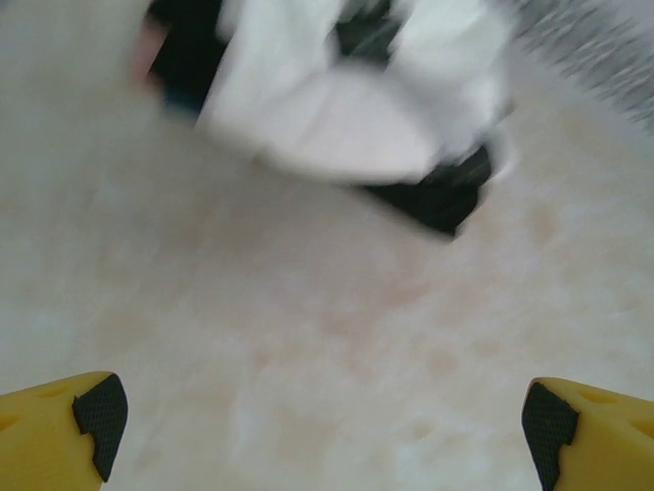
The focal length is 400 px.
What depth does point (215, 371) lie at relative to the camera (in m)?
0.237

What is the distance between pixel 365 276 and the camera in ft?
0.996

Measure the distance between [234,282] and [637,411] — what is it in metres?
0.221

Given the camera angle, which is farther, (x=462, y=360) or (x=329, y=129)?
(x=462, y=360)

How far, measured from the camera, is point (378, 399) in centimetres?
27.0

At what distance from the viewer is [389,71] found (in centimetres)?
28.8

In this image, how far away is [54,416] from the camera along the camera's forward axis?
72 millimetres

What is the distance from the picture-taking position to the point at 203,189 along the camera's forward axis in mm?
279

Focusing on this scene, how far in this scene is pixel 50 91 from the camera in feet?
0.860

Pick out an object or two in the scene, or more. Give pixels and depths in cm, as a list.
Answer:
- cream shirt (347,114): 25.7 cm

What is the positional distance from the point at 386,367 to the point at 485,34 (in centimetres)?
26.9

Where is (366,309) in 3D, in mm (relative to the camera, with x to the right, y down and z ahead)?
(34, 44, 293)

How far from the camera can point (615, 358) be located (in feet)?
1.243

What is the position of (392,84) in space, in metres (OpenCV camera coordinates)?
(0.051, -0.114, 0.278)

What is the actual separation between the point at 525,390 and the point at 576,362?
0.224 feet

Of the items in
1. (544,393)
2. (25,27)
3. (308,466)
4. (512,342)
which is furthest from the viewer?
(512,342)

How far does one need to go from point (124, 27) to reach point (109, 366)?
0.250 metres
